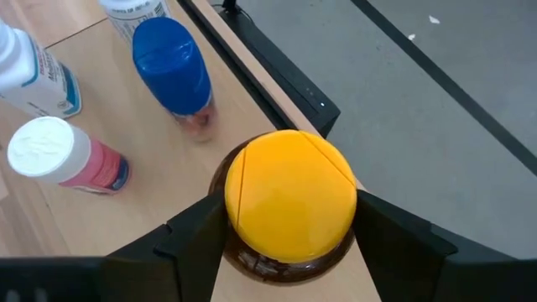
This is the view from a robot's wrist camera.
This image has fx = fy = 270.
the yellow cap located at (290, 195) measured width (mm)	47
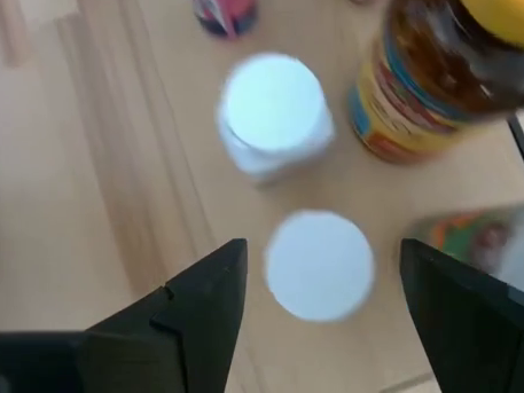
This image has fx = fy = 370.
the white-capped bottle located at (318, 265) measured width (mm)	47
